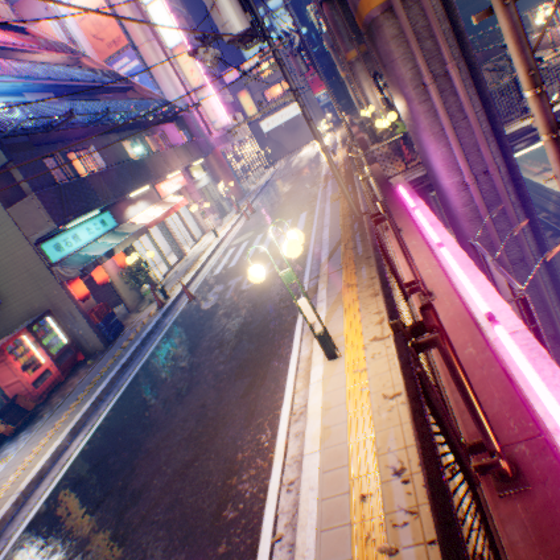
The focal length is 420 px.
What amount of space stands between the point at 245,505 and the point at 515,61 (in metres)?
6.08

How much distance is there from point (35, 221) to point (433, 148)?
11.9 meters

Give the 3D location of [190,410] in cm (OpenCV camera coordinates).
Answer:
(-170, 244, 830)

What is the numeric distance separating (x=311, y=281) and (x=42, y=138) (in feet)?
37.3

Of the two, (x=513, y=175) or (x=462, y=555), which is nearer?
(x=462, y=555)

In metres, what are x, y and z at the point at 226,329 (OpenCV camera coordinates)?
(-1.38, 1.22, 11.03)

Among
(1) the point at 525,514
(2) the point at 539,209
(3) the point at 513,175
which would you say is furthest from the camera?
(2) the point at 539,209

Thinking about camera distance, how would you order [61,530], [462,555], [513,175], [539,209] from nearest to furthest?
[462,555] → [61,530] → [513,175] → [539,209]

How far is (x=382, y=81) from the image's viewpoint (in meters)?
15.7

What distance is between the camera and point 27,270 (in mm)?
13765

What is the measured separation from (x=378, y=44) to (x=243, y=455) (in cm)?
940

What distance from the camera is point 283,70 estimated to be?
455 inches

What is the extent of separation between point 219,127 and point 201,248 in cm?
1518

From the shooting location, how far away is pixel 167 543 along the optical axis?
562 cm

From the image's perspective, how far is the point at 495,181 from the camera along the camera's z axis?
32.3 feet

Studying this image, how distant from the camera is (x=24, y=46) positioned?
2165 cm

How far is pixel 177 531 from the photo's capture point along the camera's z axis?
571 centimetres

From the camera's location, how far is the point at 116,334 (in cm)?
1515

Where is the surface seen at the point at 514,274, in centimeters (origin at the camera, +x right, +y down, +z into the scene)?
(612, -20, 1108)

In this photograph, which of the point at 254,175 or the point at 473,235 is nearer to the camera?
the point at 473,235

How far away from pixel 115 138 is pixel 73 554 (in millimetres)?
18912

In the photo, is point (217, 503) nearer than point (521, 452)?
No

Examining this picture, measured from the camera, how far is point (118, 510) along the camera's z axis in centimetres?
675
